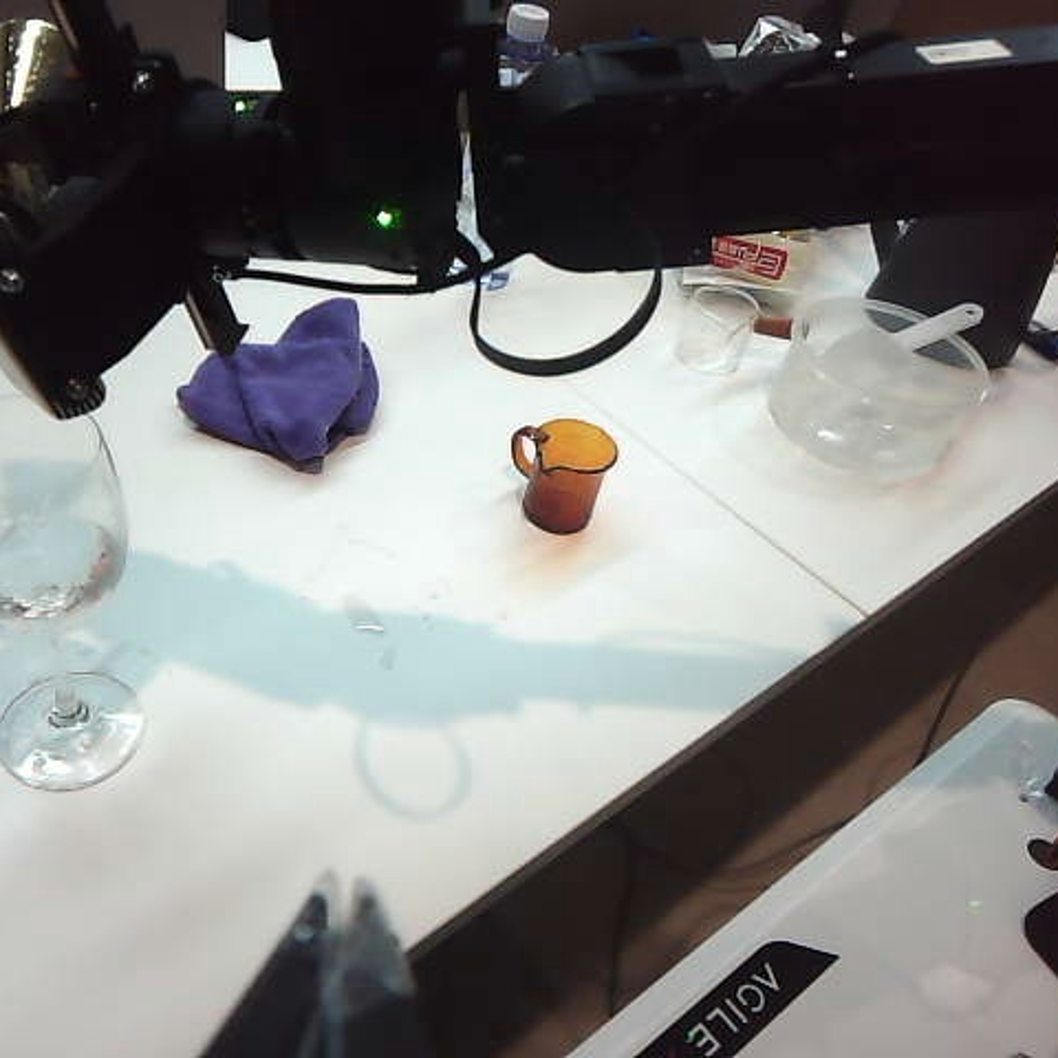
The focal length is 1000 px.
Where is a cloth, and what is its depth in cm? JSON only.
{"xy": [287, 382], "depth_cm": 73.6}
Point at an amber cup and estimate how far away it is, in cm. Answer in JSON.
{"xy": [569, 474], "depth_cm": 66.8}
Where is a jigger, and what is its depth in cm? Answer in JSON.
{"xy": [25, 67], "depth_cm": 35.6}
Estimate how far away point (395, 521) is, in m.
0.701
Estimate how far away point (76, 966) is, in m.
0.462
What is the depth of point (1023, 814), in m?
0.602
